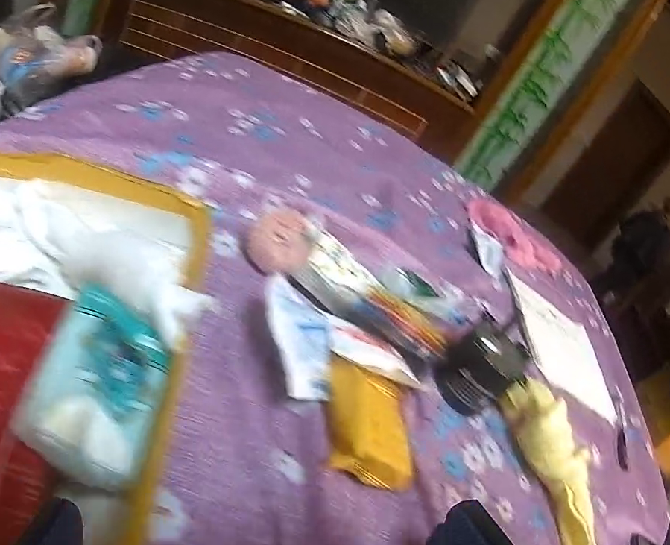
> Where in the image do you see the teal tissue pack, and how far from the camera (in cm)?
100,386, 15.5 centimetres
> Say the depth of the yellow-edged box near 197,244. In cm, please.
About 28.1 centimetres from the camera.
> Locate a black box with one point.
I don't see any black box in this image.
